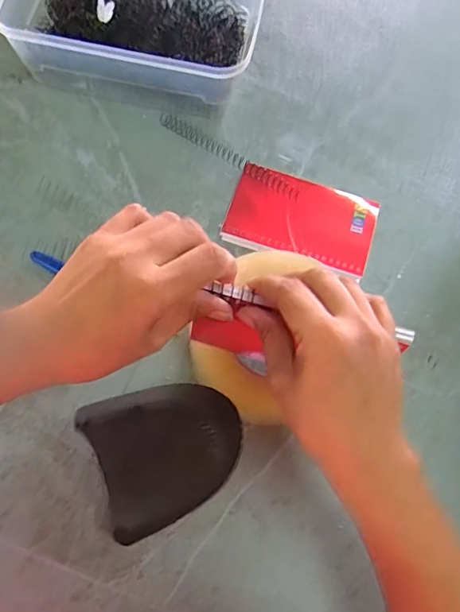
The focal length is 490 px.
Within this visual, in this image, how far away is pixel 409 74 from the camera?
539 mm

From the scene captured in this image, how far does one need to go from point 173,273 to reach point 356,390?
10.6 centimetres

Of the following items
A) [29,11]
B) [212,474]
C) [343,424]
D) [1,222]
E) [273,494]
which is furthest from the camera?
[29,11]

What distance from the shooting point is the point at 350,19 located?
1.835 feet

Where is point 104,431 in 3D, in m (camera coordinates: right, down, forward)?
(-0.088, 0.088, 0.341)

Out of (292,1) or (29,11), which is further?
(292,1)

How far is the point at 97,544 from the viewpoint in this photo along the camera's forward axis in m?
0.354

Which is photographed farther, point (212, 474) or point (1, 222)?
point (1, 222)

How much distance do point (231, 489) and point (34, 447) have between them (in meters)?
0.154

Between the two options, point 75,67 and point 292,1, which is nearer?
point 75,67

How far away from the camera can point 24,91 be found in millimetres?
489

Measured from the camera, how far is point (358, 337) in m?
0.237

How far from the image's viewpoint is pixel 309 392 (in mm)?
241

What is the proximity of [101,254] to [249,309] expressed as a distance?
0.091 m

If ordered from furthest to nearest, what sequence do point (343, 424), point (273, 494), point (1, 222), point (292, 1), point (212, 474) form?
point (292, 1) → point (1, 222) → point (273, 494) → point (212, 474) → point (343, 424)

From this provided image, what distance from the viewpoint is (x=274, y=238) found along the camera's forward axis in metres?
0.439

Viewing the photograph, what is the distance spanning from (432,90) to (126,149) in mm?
341

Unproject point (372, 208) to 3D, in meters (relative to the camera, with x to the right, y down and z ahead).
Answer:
(0.134, -0.091, 0.455)

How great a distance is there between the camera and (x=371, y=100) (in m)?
0.516

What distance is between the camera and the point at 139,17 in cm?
46.4

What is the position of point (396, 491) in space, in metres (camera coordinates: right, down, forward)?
(0.086, 0.095, 0.249)

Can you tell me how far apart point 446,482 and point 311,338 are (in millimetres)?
229

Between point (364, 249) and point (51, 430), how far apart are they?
306mm
